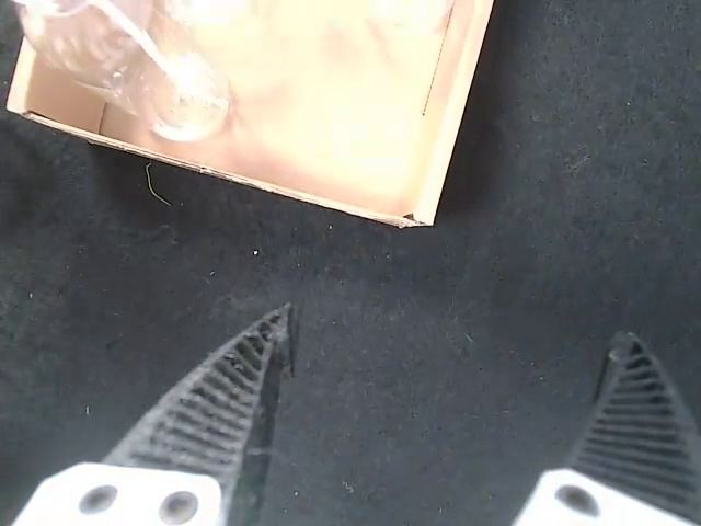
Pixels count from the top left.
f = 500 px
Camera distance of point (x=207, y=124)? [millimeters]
about 227 millimeters

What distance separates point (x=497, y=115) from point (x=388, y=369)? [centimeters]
about 12.8 centimeters

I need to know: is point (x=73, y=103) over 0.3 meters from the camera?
nope

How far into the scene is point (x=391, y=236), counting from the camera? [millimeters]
about 230 millimeters

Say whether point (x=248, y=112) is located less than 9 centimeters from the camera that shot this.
nope

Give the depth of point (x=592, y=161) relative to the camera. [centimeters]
about 23.0 centimeters

